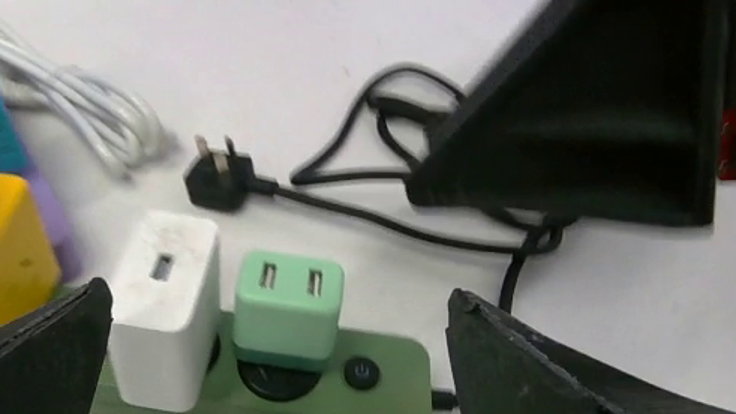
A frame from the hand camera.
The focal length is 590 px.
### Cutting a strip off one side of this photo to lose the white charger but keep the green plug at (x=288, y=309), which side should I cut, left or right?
left

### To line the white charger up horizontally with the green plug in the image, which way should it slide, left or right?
right

